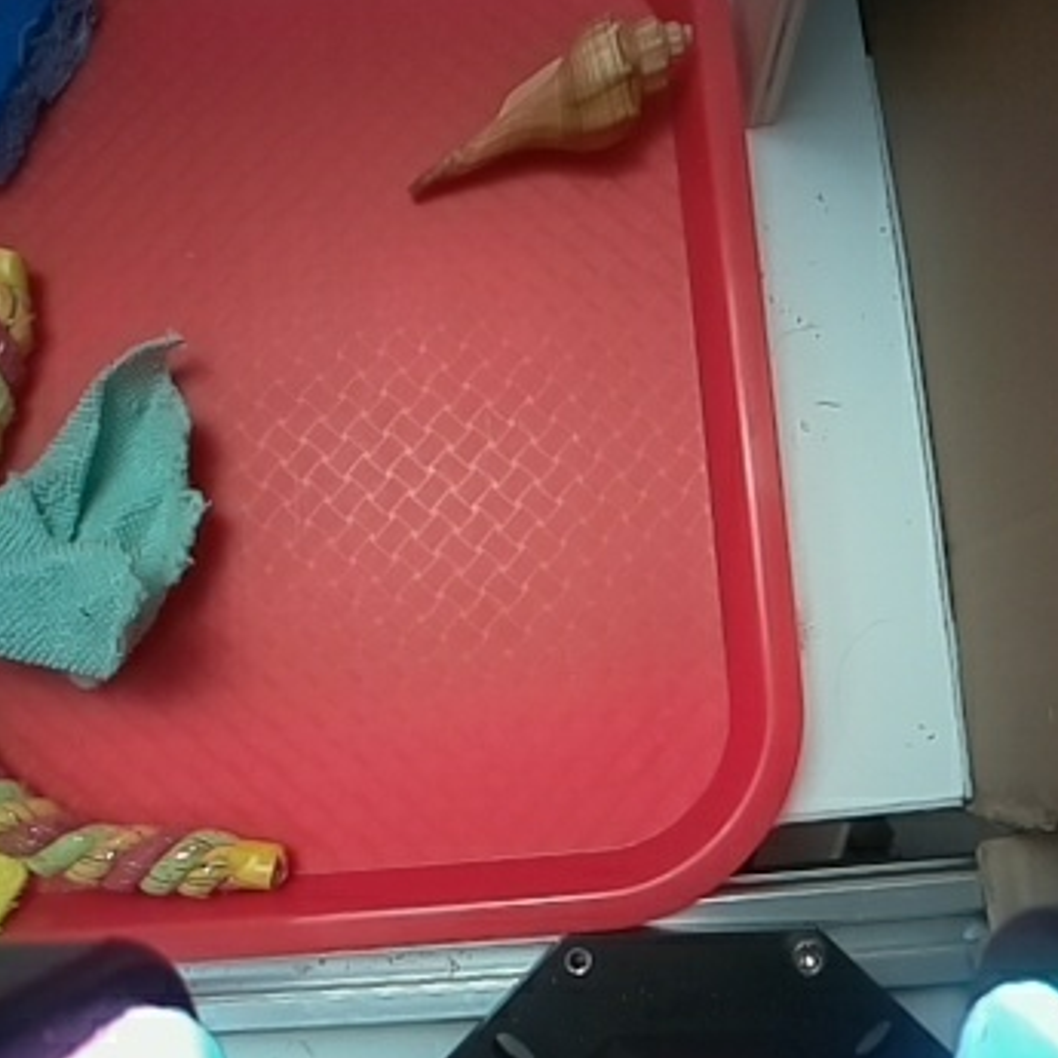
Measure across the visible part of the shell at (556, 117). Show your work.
Actual size ~ 2.6 cm
Opposite edges: (525, 80), (586, 153)
Size in the image = sqrt((586 - 525)**2 + (153 - 80)**2) = 95 px
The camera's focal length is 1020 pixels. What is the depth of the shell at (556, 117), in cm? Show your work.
Depth = focal length * actual size / size in the image = 1020 * 2.6 / 95 = 27.9 cm
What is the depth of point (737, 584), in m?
0.28
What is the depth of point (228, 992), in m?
0.28
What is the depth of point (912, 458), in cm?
28.9
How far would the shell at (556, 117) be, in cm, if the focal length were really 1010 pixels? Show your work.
Depth = focal length * actual size / size in the image = 1010 * 2.6 / 95 = 27.6 cm
